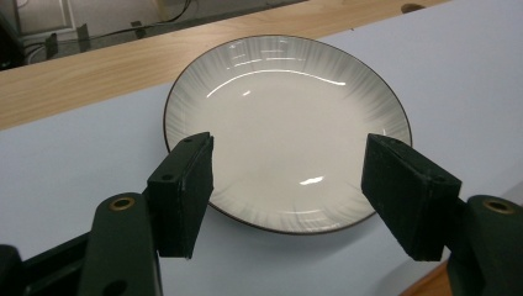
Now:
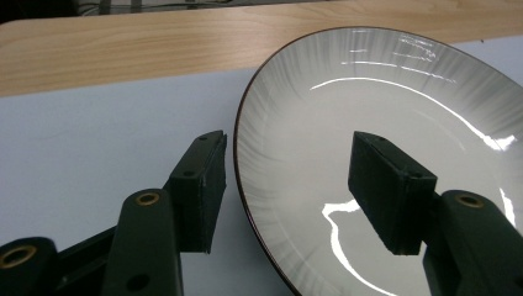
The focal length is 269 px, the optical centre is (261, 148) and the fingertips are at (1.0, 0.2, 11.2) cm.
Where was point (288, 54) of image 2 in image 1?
[197, 66]
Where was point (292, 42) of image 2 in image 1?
[199, 57]
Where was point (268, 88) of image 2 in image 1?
[188, 92]
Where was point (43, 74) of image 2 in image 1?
[17, 112]
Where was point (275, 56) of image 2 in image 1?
[187, 69]
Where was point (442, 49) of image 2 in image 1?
[308, 43]
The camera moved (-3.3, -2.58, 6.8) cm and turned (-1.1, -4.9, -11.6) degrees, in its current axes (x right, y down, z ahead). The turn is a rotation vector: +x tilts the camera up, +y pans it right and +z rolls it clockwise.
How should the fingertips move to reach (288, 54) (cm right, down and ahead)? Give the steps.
Match in image 1: (197, 66)
Lens distortion: small
Corrected for the turn = (197, 66) rotated by (1.1, 4.9, 11.6) degrees = (238, 53)
Disparity in x = 238 - 288 = -50 px
Pixels from centre = 238 - 261 = -23 px
Depth = (focal length · move right - pixels from centre · move ahead) / disparity = (269 · (-3.3) - (-23) · 6.8) / (-50) = (-887.7 - (-156.4)) / (-50) = -731.3 / (-50) = 14.6 cm
Right of the camera = (x - centre x) · depth / focal length = (288 - 261) · 14.6 / 269 = 1.5 cm
Down from the camera = (y - centre y) · depth / focal length = (54 - 148) · 14.6 / 269 = -5.1 cm
From the fingertips = (right, down, depth) - fingertips = (1.5, -5.1, 14.6) - (1.0, 0.2, 11.2) = (0.5, -5.3, 3.4) cm
If I closed now, would that point be between the fingertips? no
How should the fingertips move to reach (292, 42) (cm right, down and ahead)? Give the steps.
Match in image 1: (199, 57)
Lens distortion: small
Corrected for the turn = (199, 57) rotated by (1.1, 4.9, 11.6) degrees = (242, 44)
Disparity in x = 242 - 292 = -50 px
Pixels from centre = 242 - 261 = -19 px
Depth = (focal length · move right - pixels from centre · move ahead) / disparity = (269 · (-3.3) - (-19) · 6.8) / (-50) = (-887.7 - (-129.2)) / (-50) = -758.5 / (-50) = 15.2 cm
Right of the camera = (x - centre x) · depth / focal length = (292 - 261) · 15.2 / 269 = 1.8 cm
Down from the camera = (y - centre y) · depth / focal length = (42 - 148) · 15.2 / 269 = -6.0 cm
From the fingertips = (right, down, depth) - fingertips = (1.8, -6.0, 15.2) - (1.0, 0.2, 11.2) = (0.8, -6.2, 4.0) cm
If I closed now, would that point be between the fingertips? no
